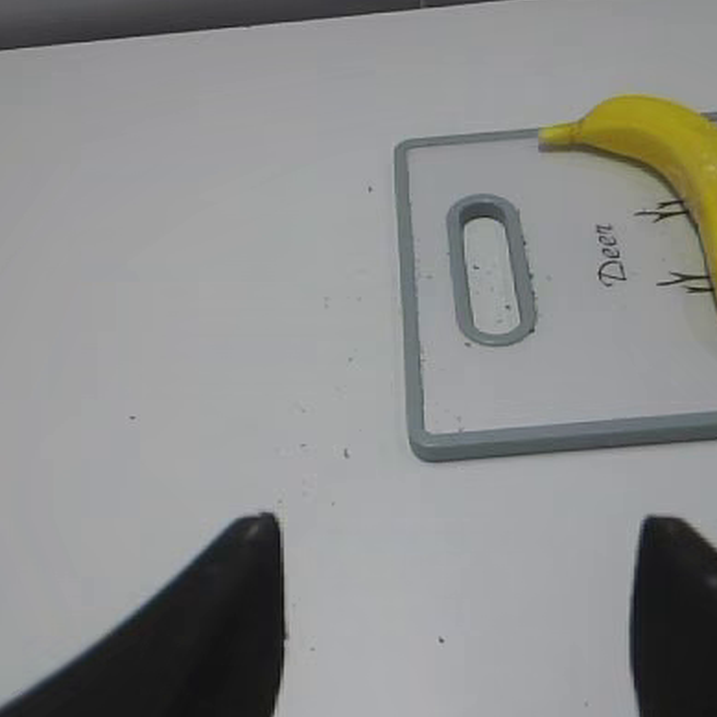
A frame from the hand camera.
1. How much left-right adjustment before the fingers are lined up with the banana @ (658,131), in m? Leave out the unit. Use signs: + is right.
0.114
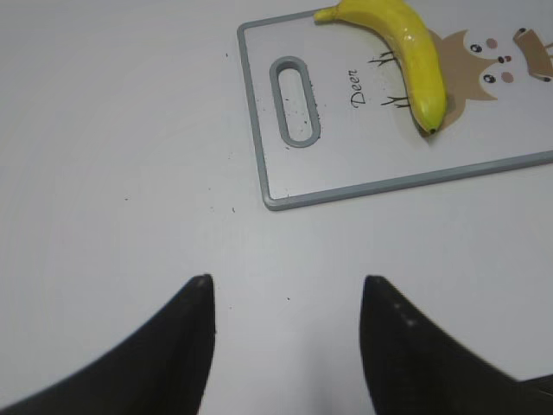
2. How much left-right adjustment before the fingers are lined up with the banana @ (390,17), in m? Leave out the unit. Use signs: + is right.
0.106
